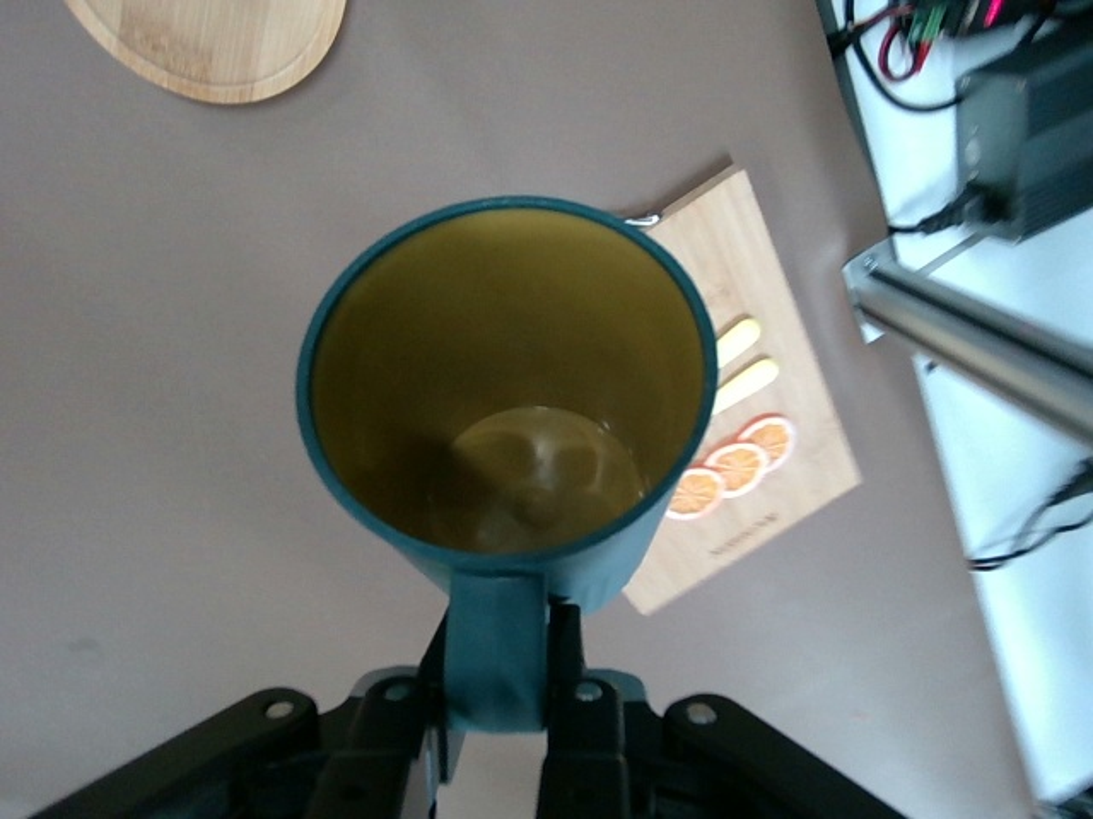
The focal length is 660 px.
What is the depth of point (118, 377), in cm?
41.2
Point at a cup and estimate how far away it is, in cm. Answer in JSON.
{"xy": [506, 376], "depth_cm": 18.9}
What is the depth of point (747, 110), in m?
0.429
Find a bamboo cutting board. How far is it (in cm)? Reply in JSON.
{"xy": [714, 231], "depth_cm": 44.8}
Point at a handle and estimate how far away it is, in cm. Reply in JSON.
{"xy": [496, 640], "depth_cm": 11.8}
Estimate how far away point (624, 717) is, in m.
0.113
